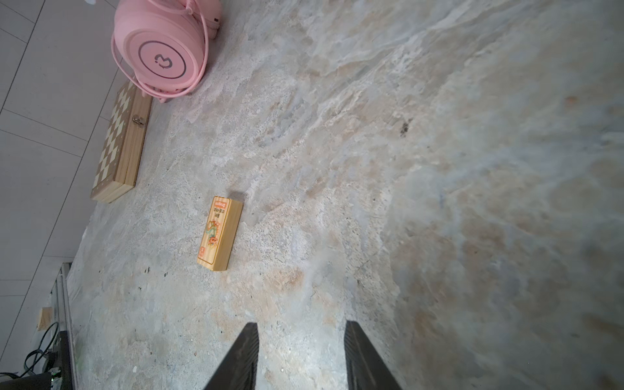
Best lateral move for the gripper to line up with the small printed wooden block at 224,215: left.
The small printed wooden block at 224,215 is the target; the vertical direction the pink headphones at 163,33 needs to travel in the image is down.
With the camera unmoved, the horizontal direction the pink headphones at 163,33 must move in to be centred is right.
